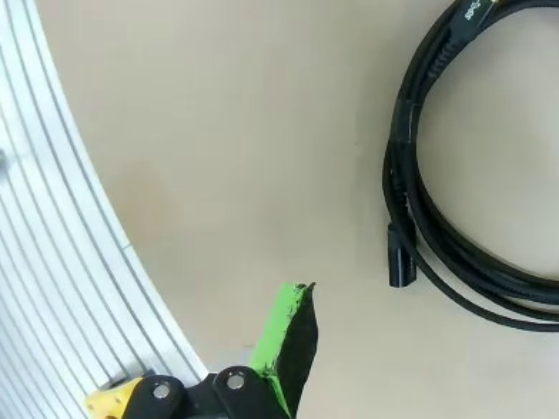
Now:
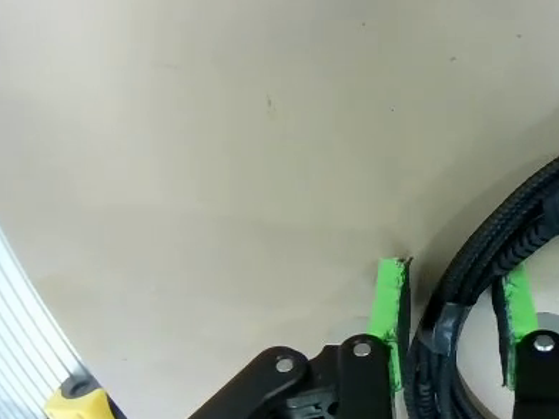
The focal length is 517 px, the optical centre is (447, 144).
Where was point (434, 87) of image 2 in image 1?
out of view
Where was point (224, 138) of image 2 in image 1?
[262, 36]
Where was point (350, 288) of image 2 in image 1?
[342, 123]
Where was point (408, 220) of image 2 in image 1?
[375, 67]
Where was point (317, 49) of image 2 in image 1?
out of view
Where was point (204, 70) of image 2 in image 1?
out of view
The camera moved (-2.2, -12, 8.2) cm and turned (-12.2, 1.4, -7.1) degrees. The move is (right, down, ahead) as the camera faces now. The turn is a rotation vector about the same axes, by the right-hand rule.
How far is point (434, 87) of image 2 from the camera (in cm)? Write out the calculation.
Match in image 1: out of view, so can't triangulate
Depth ≈ 14.7 cm
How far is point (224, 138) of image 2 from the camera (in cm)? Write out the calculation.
Match in image 1: (262, 36)
Lens distortion: too large to triangulate
Depth ≈ 15.4 cm
